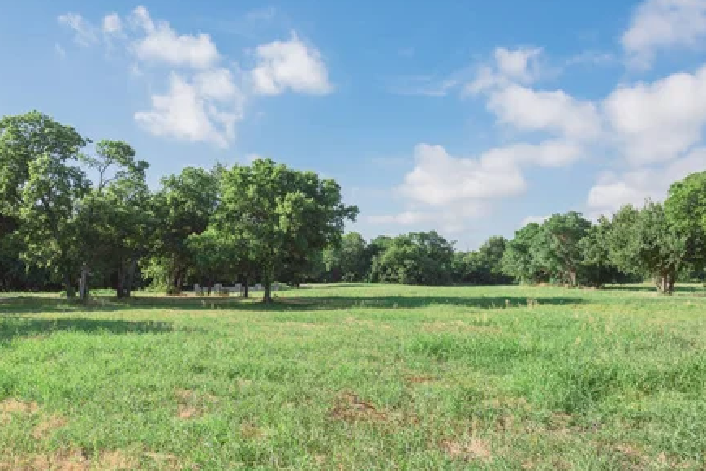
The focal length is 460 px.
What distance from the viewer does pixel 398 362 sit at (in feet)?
30.6

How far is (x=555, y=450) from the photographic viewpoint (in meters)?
5.02

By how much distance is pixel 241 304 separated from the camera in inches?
1208

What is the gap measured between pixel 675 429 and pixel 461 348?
514 centimetres

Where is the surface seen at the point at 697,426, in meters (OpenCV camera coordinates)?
(4.03, 2.24, 5.55)

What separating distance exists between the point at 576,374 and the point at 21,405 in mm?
8601

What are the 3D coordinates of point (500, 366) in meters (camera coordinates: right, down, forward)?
(2.83, 2.52, 8.97)

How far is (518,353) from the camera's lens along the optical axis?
10139mm

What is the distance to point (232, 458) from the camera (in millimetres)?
4788

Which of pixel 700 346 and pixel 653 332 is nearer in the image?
pixel 700 346

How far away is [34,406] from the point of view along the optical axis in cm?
653

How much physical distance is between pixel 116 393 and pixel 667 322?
17.5 m

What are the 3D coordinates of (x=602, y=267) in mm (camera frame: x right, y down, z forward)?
(39112, 4978, 73408)

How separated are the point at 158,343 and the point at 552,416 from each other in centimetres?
910

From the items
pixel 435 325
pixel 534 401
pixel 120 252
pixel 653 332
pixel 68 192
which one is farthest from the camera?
pixel 120 252

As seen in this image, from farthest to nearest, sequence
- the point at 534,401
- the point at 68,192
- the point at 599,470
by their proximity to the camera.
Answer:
the point at 68,192 → the point at 534,401 → the point at 599,470

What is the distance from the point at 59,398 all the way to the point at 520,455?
6378 millimetres

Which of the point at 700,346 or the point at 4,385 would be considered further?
the point at 700,346

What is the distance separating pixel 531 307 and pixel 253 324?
568 inches

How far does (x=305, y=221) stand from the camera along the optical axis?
28.7 meters

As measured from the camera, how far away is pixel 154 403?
656cm

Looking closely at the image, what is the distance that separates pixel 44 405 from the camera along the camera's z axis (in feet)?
21.3

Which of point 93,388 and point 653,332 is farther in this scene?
point 653,332
